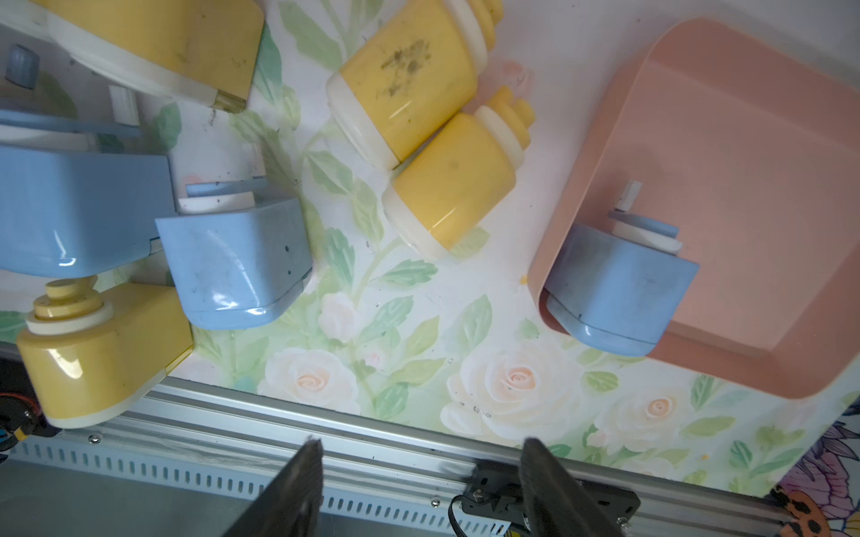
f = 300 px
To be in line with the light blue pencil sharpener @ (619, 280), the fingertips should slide 10.9 centimetres to the right.
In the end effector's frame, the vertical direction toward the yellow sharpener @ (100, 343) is down.
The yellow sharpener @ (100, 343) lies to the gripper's left.
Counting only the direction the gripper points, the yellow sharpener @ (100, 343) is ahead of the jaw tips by 8.3 centimetres.
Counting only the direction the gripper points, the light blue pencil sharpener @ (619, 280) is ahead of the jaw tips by 8.8 centimetres.
